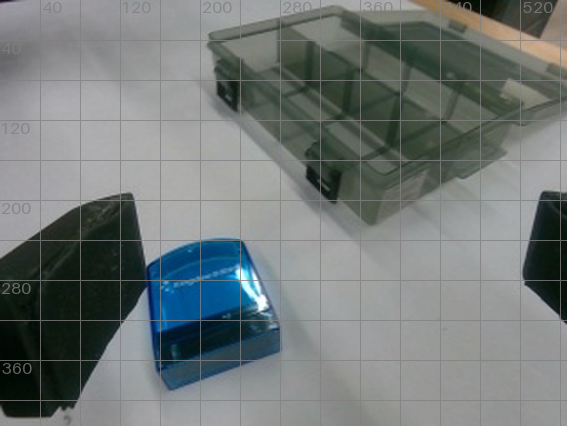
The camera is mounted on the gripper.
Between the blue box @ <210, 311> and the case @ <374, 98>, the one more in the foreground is the blue box.
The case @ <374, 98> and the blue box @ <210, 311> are 0.184 metres apart.
